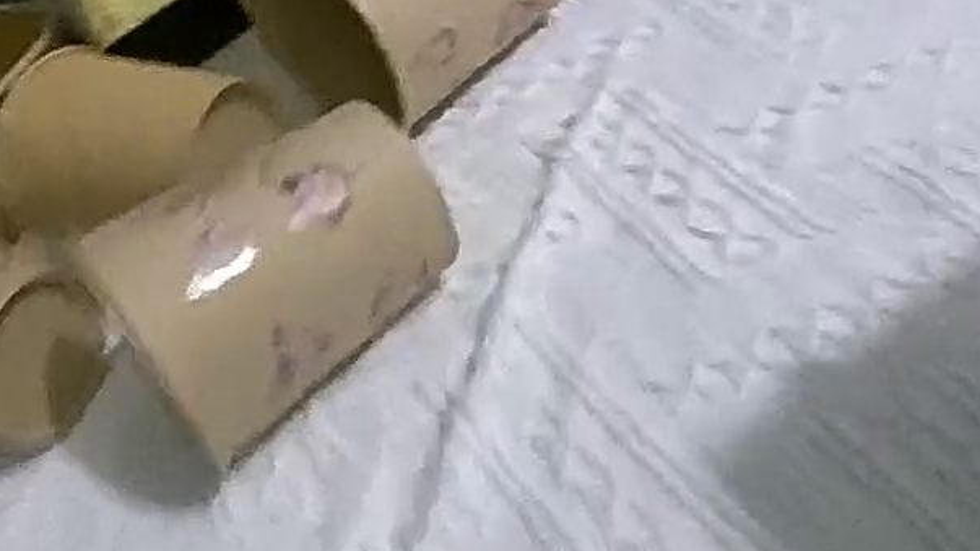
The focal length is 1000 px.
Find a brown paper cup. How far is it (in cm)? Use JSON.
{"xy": [254, 285], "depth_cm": 23.0}
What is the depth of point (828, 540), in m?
0.188
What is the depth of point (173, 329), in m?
0.222
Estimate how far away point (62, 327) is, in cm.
29.9
